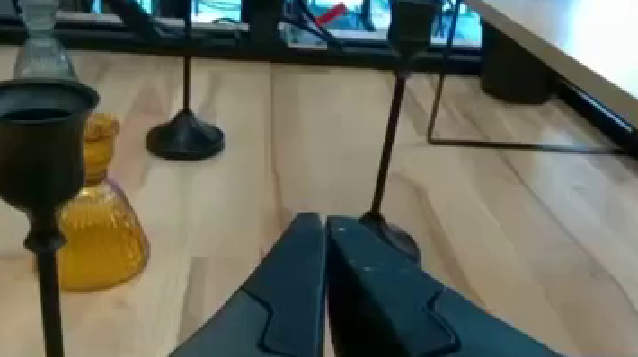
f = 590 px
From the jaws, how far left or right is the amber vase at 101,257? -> Left by 11.3 centimeters.
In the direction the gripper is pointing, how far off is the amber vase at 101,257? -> Roughly 19.7 centimeters.
